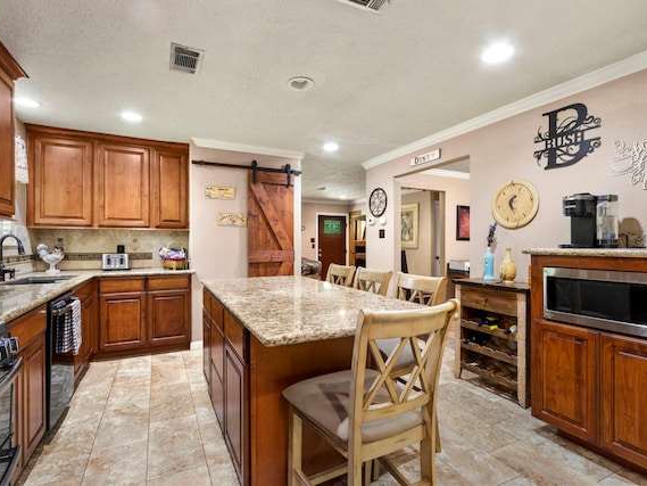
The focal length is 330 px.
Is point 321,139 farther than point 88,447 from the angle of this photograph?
Yes

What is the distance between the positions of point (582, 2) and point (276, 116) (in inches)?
88.8

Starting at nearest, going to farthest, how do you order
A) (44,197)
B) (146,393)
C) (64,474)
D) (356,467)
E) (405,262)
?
1. (356,467)
2. (64,474)
3. (146,393)
4. (44,197)
5. (405,262)

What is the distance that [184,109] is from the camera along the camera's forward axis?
9.72 ft

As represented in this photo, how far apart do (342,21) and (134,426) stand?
9.25 ft

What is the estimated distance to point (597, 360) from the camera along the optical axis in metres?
1.90

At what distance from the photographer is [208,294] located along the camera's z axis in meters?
2.49

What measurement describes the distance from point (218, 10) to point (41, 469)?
262 centimetres

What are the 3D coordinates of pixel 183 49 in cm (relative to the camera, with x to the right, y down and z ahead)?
(-87, -121, 205)

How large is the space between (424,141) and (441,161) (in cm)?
34

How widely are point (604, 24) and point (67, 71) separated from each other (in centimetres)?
339

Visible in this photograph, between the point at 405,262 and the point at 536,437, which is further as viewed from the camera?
the point at 405,262

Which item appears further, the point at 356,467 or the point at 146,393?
the point at 146,393

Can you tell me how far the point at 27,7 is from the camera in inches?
66.0

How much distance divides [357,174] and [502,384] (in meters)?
4.02

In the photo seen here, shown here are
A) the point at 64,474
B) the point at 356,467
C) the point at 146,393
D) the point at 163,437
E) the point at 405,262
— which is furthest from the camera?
the point at 405,262

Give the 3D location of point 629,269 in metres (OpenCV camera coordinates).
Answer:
(1.61, 0.14, 1.79)

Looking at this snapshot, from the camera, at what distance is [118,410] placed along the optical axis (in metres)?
2.40

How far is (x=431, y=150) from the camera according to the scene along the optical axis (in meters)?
3.82

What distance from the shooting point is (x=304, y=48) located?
2.06m

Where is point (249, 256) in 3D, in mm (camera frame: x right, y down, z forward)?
(-918, 167, 4086)

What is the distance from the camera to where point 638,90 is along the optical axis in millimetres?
2249

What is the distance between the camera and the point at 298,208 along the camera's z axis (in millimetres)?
4402
